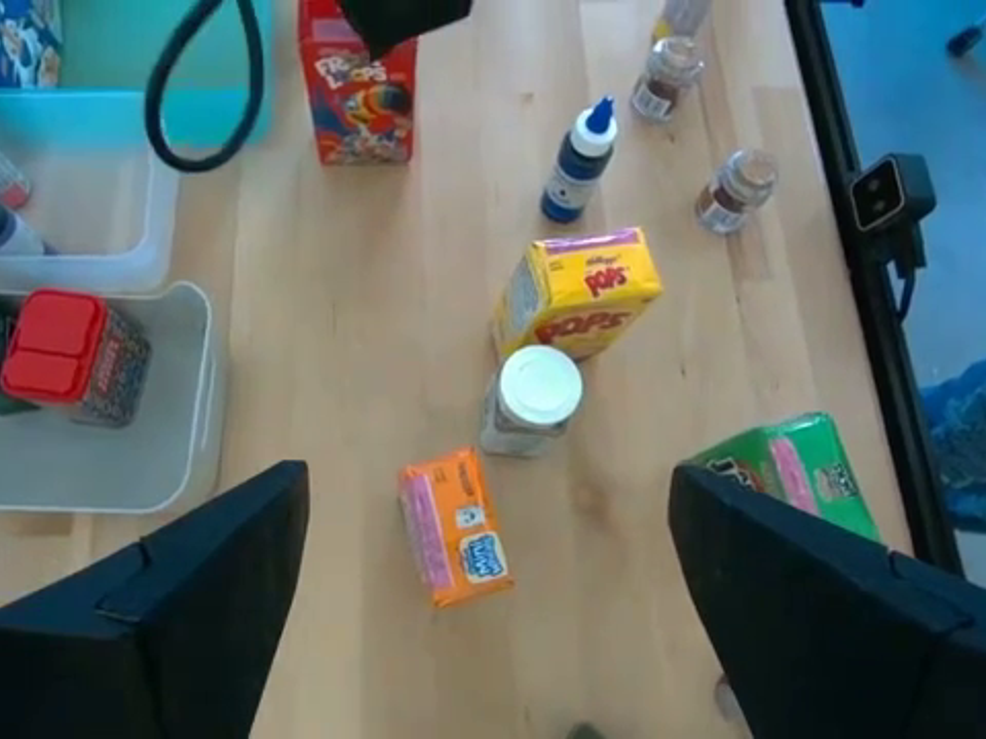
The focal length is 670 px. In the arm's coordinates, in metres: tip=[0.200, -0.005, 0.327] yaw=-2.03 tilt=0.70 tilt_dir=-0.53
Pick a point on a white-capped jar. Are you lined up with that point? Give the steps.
White-capped jar: pixel (535, 391)
Spot straight below the gripper: (424, 574)
Error right in the picture ≈ 0.060 m
Error up in the picture ≈ 0.095 m
Picture right, in the arm's axes = (cos(yaw), sin(yaw)) = (cos(-2.03), sin(-2.03)) = (-0.443, -0.896)
Picture up, in the arm's axes = (-sin(yaw), cos(yaw)) = (0.896, -0.443)
Move = error right × picture right + error up × picture up = 0.060 × (-0.443, -0.896) + 0.095 × (0.896, -0.443) = (0.059, -0.096) m
Target = tip + move = (0.200, -0.005) + (0.059, -0.096) = (0.259, -0.101) m
Length of the move = √(0.059² + (-0.096)²) = 0.113 m
Lined up (within 0.02 m)? 0.113 ≥ 0.02, so no
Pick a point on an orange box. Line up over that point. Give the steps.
Orange box: pixel (448, 512)
Spot straight below the gripper: (424, 574)
Error right in the picture ≈ 0.012 m
Error up in the picture ≈ 0.028 m
Picture right, in the arm's axes = (cos(yaw), sin(yaw)) = (cos(-2.03), sin(-2.03)) = (-0.443, -0.896)
Picture up, in the arm's axes = (-sin(yaw), cos(yaw)) = (0.896, -0.443)
Move = error right × picture right + error up × picture up = 0.012 × (-0.443, -0.896) + 0.028 × (0.896, -0.443) = (0.020, -0.023) m
Target = tip + move = (0.200, -0.005) + (0.020, -0.023) = (0.220, -0.028) m
Length of the move = √(0.020² + (-0.023)²) = 0.030 m
Lined up before the move (within 0.02 m)? 0.030 ≥ 0.02, so no
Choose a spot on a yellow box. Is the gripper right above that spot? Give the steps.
Yellow box: pixel (586, 284)
Spot straight below the gripper: (424, 574)
Error right in the picture ≈ 0.088 m
Error up in the picture ≈ 0.149 m
Picture right, in the arm's axes = (cos(yaw), sin(yaw)) = (cos(-2.03), sin(-2.03)) = (-0.443, -0.896)
Picture up, in the arm's axes = (-sin(yaw), cos(yaw)) = (0.896, -0.443)
Move = error right × picture right + error up × picture up = 0.088 × (-0.443, -0.896) + 0.149 × (0.896, -0.443) = (0.095, -0.145) m
Target = tip + move = (0.200, -0.005) + (0.095, -0.145) = (0.295, -0.150) m
Length of the move = √(0.095² + (-0.145)²) = 0.173 m
Lined up (within 0.02 m)? 0.173 ≥ 0.02, so no
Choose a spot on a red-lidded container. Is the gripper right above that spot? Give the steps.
Red-lidded container: pixel (79, 347)
Spot straight below the gripper: (424, 574)
Error right in the picture ≈ -0.196 m
Error up in the picture ≈ 0.126 m
Picture right, in the arm's axes = (cos(yaw), sin(yaw)) = (cos(-2.03), sin(-2.03)) = (-0.443, -0.896)
Picture up, in the arm's axes = (-sin(yaw), cos(yaw)) = (0.896, -0.443)
Move = error right × picture right + error up × picture up = -0.196 × (-0.443, -0.896) + 0.126 × (0.896, -0.443) = (0.200, 0.120) m
Target = tip + move = (0.200, -0.005) + (0.200, 0.120) = (0.400, 0.115) m
Length of the move = √(0.200² + 0.120²) = 0.233 m
Lined up (within 0.02 m)? 0.233 ≥ 0.02, so no
